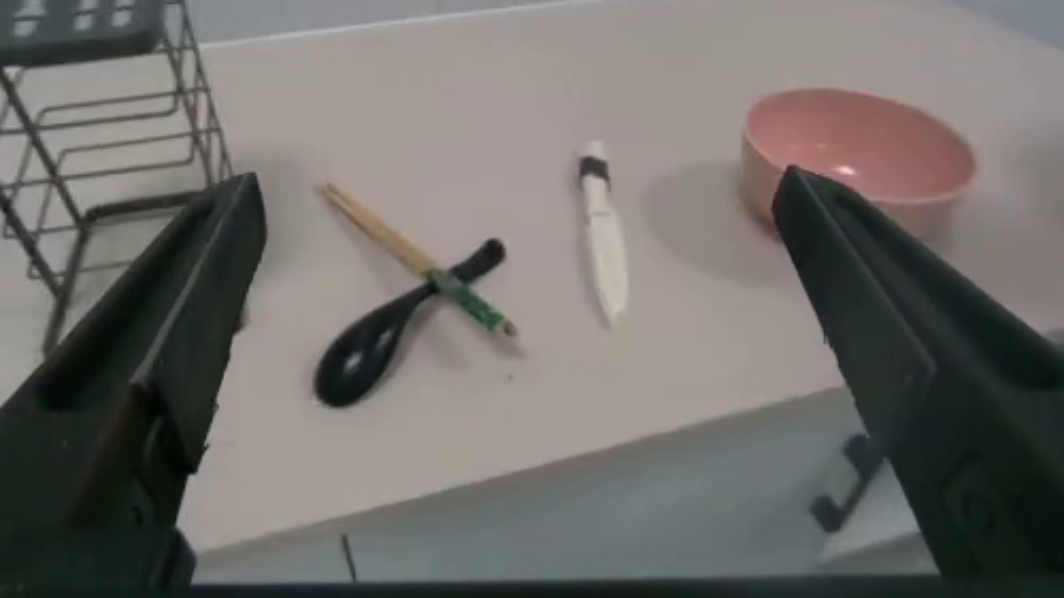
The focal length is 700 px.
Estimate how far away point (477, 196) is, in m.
0.545
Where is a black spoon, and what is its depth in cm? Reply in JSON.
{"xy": [358, 356], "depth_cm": 38.1}
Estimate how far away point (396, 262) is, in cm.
47.8
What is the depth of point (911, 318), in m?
0.091
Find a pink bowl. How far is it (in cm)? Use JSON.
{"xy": [850, 135], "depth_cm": 53.5}
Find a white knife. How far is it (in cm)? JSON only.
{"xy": [594, 177], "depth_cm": 54.4}
